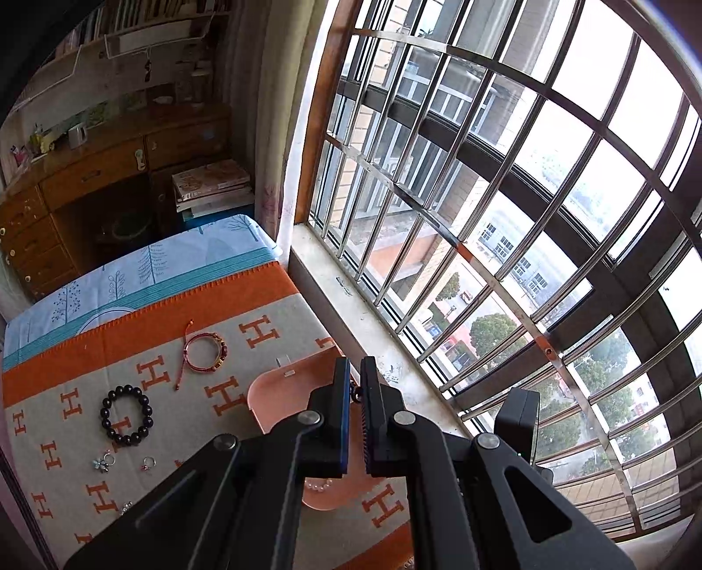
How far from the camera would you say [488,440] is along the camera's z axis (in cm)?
6.7

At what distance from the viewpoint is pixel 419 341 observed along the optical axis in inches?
31.79

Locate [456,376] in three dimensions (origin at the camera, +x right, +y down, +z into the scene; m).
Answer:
(0.301, 0.224, 0.697)

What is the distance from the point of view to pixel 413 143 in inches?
21.88

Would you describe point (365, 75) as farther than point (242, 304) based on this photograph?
Yes

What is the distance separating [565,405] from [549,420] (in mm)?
66

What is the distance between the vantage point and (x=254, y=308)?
0.399 metres

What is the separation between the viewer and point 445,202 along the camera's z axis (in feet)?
1.848

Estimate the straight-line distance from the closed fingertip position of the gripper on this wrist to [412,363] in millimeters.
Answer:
735

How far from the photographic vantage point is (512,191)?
41.9cm

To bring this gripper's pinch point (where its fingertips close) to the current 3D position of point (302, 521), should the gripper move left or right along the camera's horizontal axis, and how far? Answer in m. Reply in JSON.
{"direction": "left", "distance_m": 0.056}

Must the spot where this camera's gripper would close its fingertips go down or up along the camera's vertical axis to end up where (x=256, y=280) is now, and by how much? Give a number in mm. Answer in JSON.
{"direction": "up", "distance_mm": 63}

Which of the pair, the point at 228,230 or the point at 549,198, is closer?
the point at 549,198

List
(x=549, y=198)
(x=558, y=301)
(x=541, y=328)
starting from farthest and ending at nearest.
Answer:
1. (x=541, y=328)
2. (x=558, y=301)
3. (x=549, y=198)

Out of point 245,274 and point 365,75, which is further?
point 365,75

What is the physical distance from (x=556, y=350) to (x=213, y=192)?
1.008 meters

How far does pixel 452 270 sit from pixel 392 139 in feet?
1.237

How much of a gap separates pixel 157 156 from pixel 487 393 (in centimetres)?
135.3

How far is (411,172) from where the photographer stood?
0.608m

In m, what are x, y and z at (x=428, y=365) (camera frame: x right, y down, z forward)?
(0.244, 0.210, 0.797)

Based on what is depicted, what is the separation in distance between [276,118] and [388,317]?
678mm

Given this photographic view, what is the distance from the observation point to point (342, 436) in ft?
0.252

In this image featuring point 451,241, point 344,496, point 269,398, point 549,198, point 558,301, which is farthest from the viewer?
point 451,241

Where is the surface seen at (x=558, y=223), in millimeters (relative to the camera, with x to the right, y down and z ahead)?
(374, -132, 364)

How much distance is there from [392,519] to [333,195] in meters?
0.912

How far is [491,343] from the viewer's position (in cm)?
57.8

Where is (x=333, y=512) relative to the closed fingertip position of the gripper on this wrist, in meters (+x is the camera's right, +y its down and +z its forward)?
(-0.019, 0.227, 0.121)
